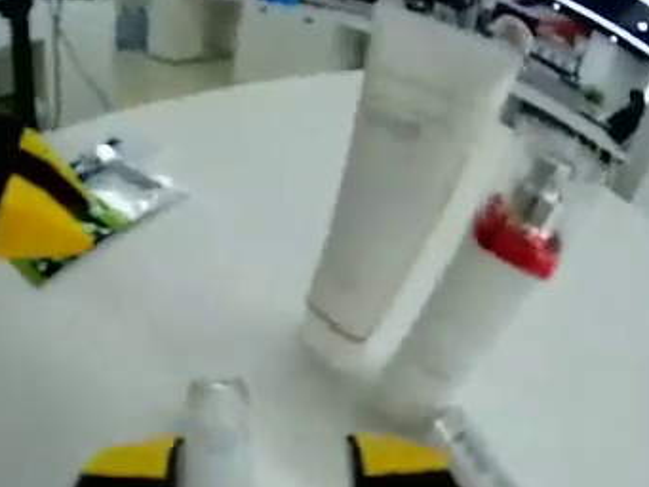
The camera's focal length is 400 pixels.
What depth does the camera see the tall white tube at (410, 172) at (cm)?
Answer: That's 15.6 cm.
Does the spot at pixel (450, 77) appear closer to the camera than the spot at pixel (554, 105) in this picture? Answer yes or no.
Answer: yes
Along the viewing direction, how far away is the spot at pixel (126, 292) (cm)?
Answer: Roughly 22.7 cm from the viewpoint.
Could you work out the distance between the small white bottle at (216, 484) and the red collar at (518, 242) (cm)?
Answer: About 14.6 cm apart.
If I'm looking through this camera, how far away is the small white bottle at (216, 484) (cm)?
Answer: I'd estimate 13.0 cm.
